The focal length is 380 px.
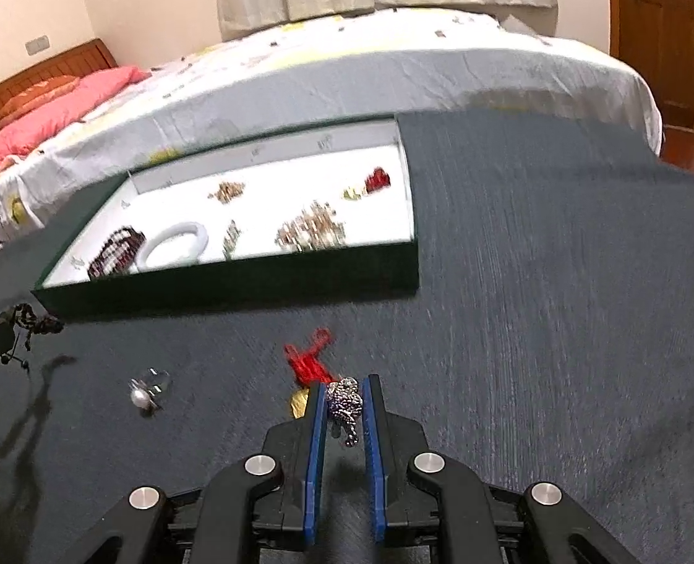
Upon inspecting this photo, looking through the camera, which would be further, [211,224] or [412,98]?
[412,98]

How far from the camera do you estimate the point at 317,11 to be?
1493mm

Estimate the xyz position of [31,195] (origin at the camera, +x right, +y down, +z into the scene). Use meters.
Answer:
(-0.784, -0.227, 0.683)

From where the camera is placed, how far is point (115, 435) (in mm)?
178

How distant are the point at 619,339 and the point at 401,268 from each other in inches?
5.19

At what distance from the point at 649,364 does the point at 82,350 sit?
1.216ft

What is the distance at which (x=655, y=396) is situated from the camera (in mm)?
136

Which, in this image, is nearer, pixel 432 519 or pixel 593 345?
pixel 432 519

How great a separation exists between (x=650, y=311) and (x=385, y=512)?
0.677 feet

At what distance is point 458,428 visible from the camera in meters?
0.154

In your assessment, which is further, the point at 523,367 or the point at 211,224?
the point at 211,224

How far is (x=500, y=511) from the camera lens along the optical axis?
63mm

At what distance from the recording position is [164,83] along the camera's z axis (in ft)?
2.983

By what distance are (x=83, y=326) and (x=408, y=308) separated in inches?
9.97

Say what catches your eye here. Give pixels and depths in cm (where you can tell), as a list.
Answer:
- charm [309,365]: 18.5 cm
- tray [229,288]: 23.1 cm
- ring [148,391]
- small silver brooch [343,401]: 11.9 cm

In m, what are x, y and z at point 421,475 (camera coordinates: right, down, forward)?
(0.016, 0.040, 0.071)

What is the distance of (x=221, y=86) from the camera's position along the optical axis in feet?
1.753

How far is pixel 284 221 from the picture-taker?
298 millimetres
